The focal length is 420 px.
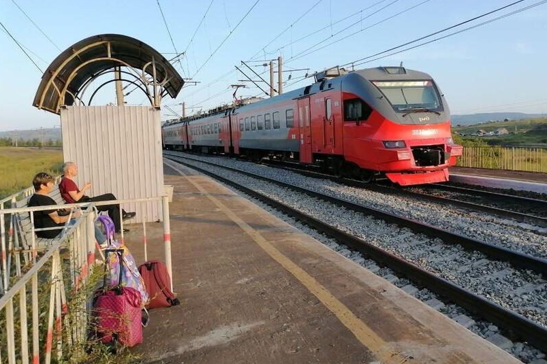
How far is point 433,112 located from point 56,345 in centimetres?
1023

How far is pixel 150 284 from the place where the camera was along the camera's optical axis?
13.8 feet

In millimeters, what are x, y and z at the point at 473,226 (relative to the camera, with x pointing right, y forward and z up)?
(3507, 7213, -788)

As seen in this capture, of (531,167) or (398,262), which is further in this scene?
(531,167)

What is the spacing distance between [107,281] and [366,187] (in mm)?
9206

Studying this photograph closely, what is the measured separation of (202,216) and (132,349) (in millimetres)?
5147

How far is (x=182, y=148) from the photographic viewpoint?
50.2m

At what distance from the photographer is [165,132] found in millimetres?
54468

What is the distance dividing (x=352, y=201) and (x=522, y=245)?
172 inches

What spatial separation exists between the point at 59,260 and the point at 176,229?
4.42 meters

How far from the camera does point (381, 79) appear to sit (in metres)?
11.1

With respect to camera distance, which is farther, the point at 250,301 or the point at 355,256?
the point at 355,256

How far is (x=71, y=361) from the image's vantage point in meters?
2.76

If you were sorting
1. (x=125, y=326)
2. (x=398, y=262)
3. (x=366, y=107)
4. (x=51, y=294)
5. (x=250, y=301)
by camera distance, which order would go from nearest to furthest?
(x=51, y=294) → (x=125, y=326) → (x=250, y=301) → (x=398, y=262) → (x=366, y=107)

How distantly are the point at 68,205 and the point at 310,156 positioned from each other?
1115 cm

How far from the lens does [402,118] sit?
10443 millimetres

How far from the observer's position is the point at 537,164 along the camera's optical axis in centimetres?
1737

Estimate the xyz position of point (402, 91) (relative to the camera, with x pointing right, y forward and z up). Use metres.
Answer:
(3.49, 11.06, 2.45)

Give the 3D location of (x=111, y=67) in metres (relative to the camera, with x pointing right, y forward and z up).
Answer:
(-3.56, 9.16, 2.54)

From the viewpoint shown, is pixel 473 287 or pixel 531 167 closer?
pixel 473 287

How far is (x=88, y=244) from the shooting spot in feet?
13.1

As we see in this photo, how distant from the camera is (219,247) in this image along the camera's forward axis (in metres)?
6.18

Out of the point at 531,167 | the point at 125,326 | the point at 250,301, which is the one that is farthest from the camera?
the point at 531,167
